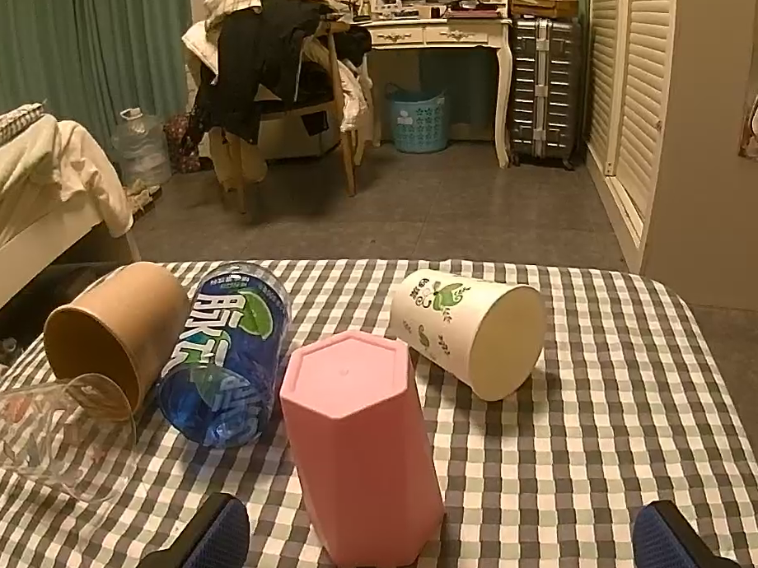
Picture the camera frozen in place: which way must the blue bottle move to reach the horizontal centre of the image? Right
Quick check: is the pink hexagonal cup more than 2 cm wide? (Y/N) Y
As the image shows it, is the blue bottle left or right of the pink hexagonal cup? Left
